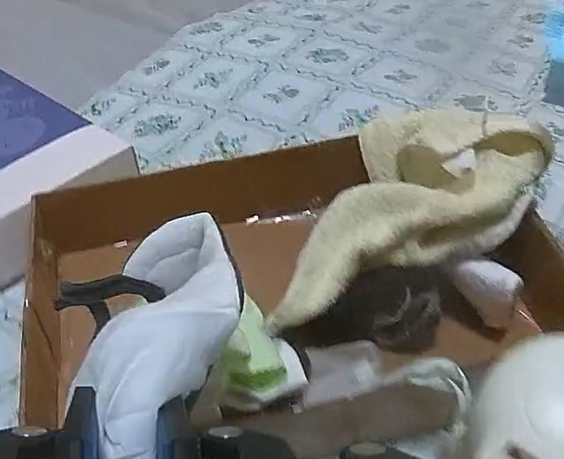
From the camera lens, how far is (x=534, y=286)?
0.413 metres

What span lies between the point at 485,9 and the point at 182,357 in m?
0.817

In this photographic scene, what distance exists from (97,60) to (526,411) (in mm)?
686

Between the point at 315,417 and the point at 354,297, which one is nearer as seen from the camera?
the point at 315,417

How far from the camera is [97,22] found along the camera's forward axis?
0.837 meters

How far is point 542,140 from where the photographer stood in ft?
1.312

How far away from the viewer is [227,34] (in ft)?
2.468

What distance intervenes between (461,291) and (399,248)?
5.5cm

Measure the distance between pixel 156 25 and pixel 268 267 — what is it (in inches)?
18.51

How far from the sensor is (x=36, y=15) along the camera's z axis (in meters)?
0.876

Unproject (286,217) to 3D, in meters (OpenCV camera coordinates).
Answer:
(0.003, -0.009, 0.501)

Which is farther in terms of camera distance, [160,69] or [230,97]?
[160,69]

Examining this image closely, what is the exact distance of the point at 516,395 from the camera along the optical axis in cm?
17.9

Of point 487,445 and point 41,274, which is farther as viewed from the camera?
point 41,274

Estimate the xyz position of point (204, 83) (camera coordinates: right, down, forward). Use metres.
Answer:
(-0.078, -0.153, 0.668)

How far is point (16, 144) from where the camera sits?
1.647 ft

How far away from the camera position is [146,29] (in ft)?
2.609

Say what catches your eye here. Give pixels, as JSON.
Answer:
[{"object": "box", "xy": [45, 304]}]
